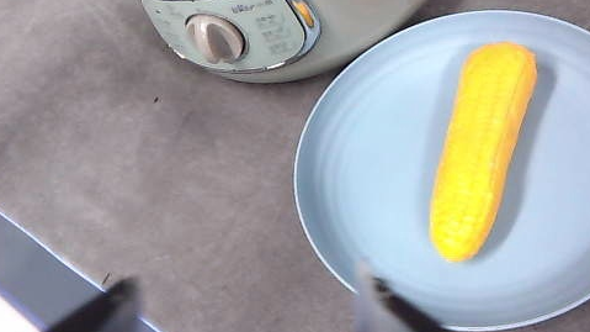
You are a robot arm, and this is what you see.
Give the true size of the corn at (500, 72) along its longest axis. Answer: 13 centimetres
